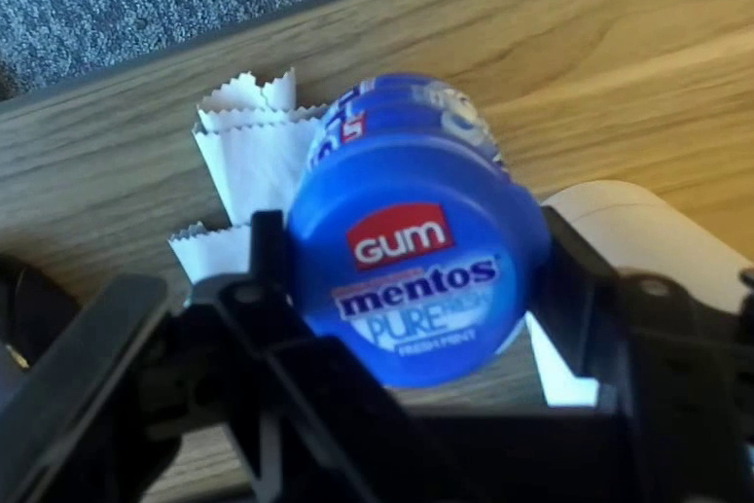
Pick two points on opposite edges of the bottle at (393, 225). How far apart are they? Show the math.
Real span ≈ 5.1 cm
Edge pixels: (298, 189), (534, 278)
Span in pixels = √((534 - 298)² + (278 - 189)²) = 252 px
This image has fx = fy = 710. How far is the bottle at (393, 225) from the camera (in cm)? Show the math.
Distance = focal length × real span / span in pixels = 710 × 5.1 / 252 = 14.4 cm
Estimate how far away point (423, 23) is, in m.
0.232
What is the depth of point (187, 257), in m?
0.268
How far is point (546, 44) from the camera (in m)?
0.232
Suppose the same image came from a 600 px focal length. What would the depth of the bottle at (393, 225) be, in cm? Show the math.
Distance = focal length × real span / span in pixels = 600 × 5.1 / 252 = 12.1 cm
